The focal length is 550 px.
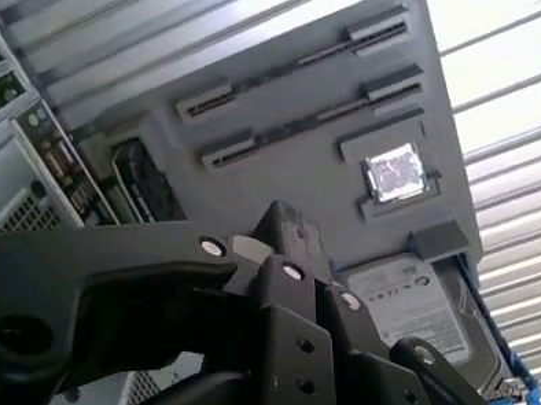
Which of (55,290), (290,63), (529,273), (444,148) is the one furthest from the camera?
(529,273)

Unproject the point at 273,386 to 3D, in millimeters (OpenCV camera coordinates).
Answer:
(1, 26, 76)

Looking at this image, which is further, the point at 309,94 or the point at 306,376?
the point at 309,94

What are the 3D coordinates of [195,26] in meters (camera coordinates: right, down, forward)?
(-0.045, -0.106, 0.339)

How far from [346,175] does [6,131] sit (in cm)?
21.1

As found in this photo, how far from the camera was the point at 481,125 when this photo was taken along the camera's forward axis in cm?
36.7

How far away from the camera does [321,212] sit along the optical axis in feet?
1.269

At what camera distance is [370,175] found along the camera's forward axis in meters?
0.369

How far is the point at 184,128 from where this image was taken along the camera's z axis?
0.359 metres

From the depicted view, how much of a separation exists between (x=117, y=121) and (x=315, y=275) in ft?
0.876

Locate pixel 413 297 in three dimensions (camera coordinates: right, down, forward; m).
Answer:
(0.094, 0.062, 0.351)

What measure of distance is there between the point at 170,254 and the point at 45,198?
0.779 ft

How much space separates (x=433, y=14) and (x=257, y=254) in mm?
262

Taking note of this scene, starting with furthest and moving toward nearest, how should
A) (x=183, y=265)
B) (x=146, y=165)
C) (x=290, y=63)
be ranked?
(x=290, y=63), (x=146, y=165), (x=183, y=265)

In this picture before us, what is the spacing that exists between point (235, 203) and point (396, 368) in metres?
0.291

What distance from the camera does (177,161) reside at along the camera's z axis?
36.9cm

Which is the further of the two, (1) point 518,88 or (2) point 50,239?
(1) point 518,88

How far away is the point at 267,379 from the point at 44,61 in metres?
0.325

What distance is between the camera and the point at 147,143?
331 mm

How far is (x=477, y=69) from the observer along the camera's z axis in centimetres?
35.1

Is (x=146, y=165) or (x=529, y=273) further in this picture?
(x=529, y=273)

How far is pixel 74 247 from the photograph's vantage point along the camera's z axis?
8.8cm

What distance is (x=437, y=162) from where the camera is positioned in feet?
1.212
